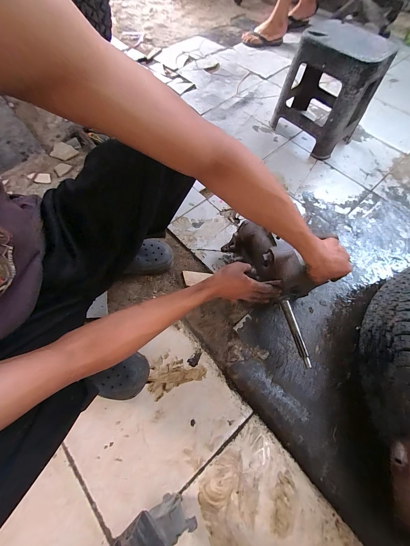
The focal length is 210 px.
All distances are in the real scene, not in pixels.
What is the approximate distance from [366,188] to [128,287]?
96.4 cm

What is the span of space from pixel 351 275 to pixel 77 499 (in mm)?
926

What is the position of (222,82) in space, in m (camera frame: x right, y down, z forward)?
(0.092, -1.017, 1.108)

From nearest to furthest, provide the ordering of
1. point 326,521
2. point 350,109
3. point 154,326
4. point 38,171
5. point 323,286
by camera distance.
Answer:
point 154,326 < point 326,521 < point 323,286 < point 350,109 < point 38,171

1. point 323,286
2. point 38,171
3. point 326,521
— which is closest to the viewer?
point 326,521

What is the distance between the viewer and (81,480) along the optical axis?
479mm

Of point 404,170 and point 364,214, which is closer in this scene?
point 364,214

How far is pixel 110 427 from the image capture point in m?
0.513

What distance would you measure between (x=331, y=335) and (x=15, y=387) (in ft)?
2.221

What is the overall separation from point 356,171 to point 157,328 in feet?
3.274

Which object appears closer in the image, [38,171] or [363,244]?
[363,244]

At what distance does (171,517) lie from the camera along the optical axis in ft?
1.323

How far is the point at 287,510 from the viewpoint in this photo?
46.0 cm

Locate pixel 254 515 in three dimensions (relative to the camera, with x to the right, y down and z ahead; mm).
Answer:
(109, 531, 456)

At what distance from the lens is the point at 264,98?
3.362ft

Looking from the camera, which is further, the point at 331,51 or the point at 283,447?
the point at 331,51

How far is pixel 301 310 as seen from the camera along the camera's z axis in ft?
2.041

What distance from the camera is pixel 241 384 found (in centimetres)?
54.8

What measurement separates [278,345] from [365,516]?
38.1 cm

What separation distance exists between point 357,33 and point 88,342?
121.0 centimetres

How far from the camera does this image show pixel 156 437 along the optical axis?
0.508m

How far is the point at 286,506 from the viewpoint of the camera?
1.516 feet

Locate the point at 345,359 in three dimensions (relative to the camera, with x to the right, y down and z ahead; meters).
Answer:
(0.380, 0.233, 0.563)
